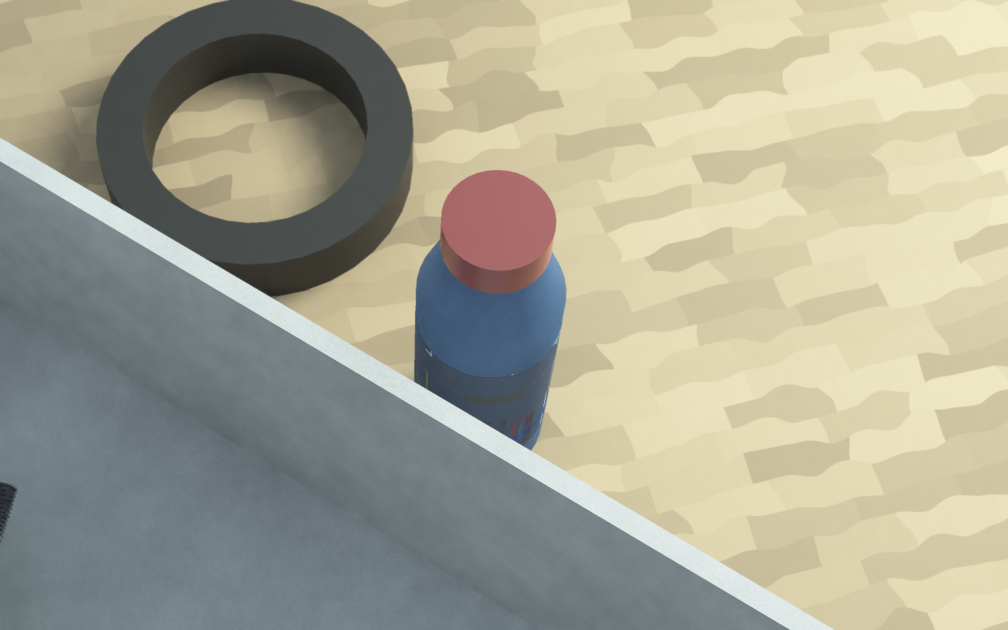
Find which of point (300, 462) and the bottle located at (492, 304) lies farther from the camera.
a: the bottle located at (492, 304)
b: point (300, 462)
b
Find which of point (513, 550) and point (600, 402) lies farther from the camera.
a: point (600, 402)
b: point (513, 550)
a
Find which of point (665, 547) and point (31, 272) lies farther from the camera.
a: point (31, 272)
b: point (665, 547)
a
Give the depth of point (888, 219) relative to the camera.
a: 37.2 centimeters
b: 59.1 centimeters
b
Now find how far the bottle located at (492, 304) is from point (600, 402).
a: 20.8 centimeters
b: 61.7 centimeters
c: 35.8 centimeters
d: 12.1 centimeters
d
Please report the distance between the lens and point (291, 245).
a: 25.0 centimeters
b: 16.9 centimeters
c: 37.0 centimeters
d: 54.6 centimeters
d
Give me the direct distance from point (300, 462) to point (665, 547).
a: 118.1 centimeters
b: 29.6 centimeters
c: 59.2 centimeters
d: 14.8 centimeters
d
